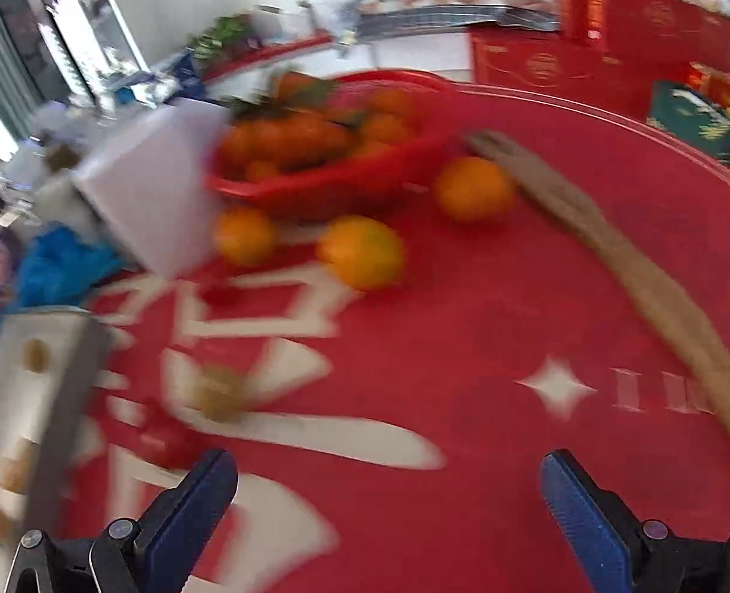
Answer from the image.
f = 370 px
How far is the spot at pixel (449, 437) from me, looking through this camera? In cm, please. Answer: 12.8 cm
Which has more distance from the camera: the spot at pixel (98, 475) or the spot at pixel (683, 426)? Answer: the spot at pixel (98, 475)
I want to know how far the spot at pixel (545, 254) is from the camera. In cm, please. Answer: 17.0 cm
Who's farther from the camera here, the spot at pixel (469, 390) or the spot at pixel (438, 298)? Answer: the spot at pixel (438, 298)
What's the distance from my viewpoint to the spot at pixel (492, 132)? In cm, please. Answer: 23.9 cm
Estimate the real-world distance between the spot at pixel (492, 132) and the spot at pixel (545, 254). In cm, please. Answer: 12.0 cm
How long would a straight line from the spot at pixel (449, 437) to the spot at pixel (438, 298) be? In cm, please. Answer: 6.5 cm
